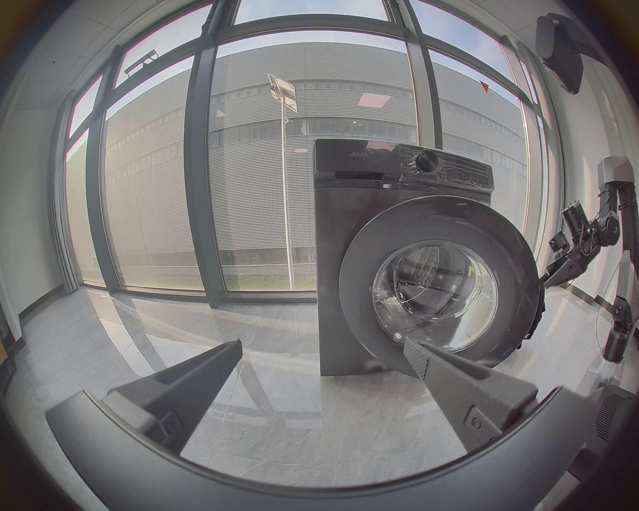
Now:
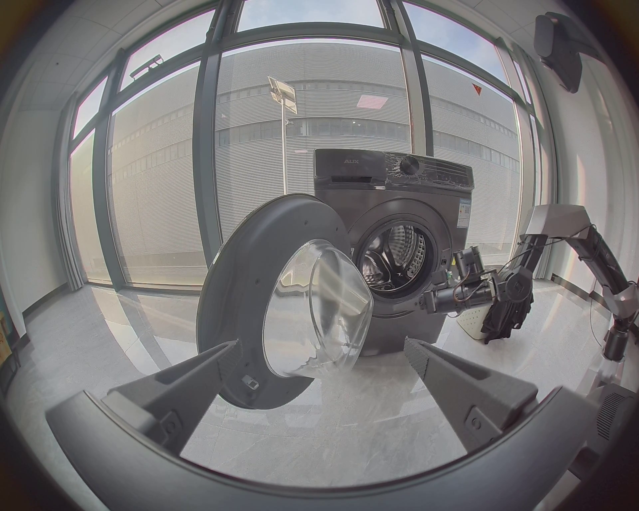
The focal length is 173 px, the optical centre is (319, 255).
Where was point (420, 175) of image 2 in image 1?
[438, 172]
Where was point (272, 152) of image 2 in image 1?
[270, 152]
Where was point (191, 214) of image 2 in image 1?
[184, 216]
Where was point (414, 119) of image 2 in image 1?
[421, 115]
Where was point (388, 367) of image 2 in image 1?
[396, 386]
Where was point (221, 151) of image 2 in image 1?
[215, 149]
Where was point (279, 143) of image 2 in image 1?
[278, 143]
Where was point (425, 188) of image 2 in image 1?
[444, 188]
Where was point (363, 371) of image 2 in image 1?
[368, 391]
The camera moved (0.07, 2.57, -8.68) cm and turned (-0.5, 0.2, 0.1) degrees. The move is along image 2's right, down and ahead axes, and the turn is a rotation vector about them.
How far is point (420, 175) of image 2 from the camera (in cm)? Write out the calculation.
Same point in image 1: (438, 172)
Lens distortion: too large to triangulate
Estimated depth ≈ 46.4 cm
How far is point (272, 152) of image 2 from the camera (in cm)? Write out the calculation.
Same point in image 1: (270, 152)
Lens distortion: too large to triangulate
Estimated depth ≈ 102.3 cm
